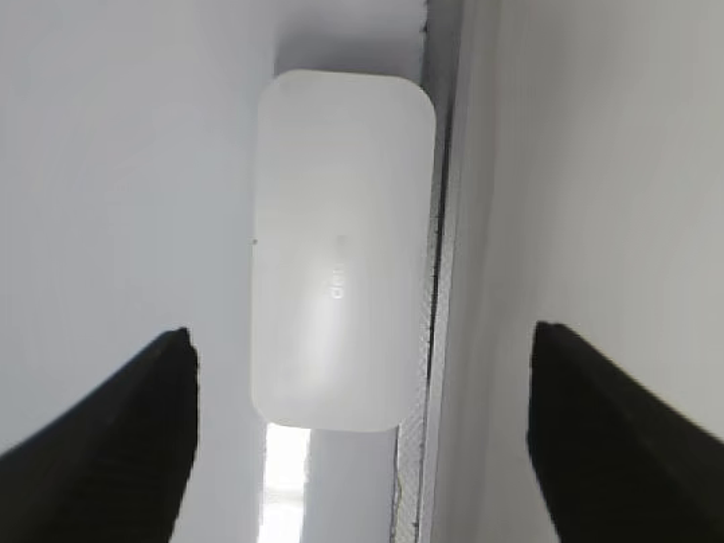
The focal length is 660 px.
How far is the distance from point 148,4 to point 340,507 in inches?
8.25

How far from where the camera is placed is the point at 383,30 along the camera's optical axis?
0.756 feet

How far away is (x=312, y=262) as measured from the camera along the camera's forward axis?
0.829 feet

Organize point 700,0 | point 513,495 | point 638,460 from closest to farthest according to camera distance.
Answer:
point 638,460 → point 700,0 → point 513,495

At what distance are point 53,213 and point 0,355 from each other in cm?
6.3

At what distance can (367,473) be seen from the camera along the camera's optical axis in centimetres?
27.8

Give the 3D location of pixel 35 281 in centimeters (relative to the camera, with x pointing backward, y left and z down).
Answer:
(-25.7, 12.5, 0.4)

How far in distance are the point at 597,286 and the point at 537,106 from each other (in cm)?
7.4

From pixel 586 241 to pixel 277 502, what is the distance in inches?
6.48

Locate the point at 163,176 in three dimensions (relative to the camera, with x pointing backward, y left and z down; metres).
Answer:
(-0.244, 0.074, -0.035)

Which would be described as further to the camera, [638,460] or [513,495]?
[513,495]

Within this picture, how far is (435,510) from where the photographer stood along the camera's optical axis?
0.284 meters

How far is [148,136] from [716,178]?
212 mm

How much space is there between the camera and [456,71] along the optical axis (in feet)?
0.777

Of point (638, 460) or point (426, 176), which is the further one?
point (426, 176)

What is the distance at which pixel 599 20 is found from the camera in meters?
0.232

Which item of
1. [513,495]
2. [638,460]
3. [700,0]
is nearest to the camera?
[638,460]

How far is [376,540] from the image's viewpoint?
28.7 cm

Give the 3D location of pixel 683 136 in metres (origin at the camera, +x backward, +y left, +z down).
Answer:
(-0.243, -0.119, -0.050)

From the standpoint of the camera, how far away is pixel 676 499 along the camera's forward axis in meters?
0.073

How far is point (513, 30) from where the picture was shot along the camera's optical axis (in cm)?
23.3

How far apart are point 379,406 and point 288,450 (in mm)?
43
